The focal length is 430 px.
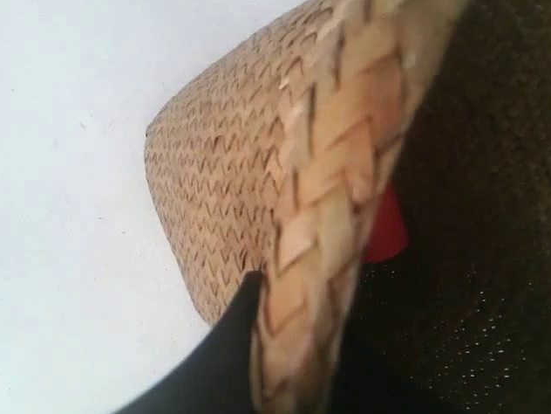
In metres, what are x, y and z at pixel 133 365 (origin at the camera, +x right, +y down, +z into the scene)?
(-0.024, 0.027, 0.075)

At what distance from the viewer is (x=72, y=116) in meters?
0.258

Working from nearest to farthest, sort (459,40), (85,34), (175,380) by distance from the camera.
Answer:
(175,380), (459,40), (85,34)

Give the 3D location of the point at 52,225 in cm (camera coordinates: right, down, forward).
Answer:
(-13.3, 1.1, 26.0)

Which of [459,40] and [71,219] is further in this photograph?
[71,219]

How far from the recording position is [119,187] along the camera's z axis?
27.3 cm

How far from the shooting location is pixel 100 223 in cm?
27.1

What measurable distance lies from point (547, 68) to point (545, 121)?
3.1 cm

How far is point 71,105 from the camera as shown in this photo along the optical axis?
257mm

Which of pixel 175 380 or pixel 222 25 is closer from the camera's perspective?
pixel 175 380

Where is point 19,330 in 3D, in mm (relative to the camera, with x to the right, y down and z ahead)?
(-151, 72, 258)

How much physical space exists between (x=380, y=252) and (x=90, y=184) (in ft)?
0.633

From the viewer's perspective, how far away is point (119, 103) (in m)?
0.268

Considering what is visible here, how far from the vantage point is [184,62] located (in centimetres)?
28.3

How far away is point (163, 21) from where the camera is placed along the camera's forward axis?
0.901 ft

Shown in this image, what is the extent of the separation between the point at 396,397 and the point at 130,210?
24.0cm

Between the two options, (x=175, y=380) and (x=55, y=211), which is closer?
(x=175, y=380)

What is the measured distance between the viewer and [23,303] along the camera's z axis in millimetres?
258

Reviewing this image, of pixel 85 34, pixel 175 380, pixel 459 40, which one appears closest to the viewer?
pixel 175 380

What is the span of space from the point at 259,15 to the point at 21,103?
0.543ft

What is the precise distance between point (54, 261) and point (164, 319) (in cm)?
7.9

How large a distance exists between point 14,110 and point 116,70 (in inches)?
2.43

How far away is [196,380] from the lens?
77 mm
